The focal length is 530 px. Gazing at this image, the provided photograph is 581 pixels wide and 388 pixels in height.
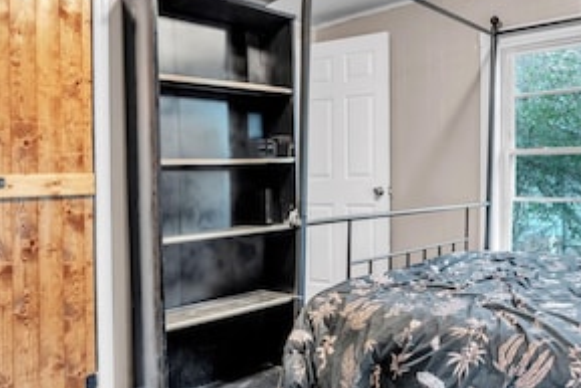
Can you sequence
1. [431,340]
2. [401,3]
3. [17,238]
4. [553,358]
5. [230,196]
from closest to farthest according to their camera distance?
[553,358]
[431,340]
[17,238]
[230,196]
[401,3]

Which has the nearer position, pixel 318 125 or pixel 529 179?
pixel 529 179

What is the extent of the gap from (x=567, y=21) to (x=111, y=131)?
2.49m

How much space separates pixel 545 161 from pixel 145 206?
2.28 meters

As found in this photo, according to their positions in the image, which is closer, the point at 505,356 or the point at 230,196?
the point at 505,356

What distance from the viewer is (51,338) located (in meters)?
2.51

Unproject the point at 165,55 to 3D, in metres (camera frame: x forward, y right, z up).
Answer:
(2.80, -0.60, 0.71)

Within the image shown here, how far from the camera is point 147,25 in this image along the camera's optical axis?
2453 mm

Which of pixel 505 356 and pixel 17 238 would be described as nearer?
pixel 505 356

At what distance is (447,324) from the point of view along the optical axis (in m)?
1.58

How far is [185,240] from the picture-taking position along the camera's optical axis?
2583mm

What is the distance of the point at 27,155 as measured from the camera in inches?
95.7

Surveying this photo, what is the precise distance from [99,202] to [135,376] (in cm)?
86

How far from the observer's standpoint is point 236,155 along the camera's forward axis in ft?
10.1

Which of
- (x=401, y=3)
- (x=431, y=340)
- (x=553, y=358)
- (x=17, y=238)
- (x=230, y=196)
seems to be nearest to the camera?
(x=553, y=358)

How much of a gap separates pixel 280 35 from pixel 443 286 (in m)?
1.81

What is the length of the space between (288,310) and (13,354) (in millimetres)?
1295

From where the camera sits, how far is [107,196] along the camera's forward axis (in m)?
2.66

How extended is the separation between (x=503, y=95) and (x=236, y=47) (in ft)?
5.51

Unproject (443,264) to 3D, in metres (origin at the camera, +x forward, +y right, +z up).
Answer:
(2.28, 0.69, -0.31)

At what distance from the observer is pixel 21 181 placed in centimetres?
241

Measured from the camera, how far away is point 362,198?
11.9ft

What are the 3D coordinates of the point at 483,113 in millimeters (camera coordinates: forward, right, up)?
(3252, 1258, 522)
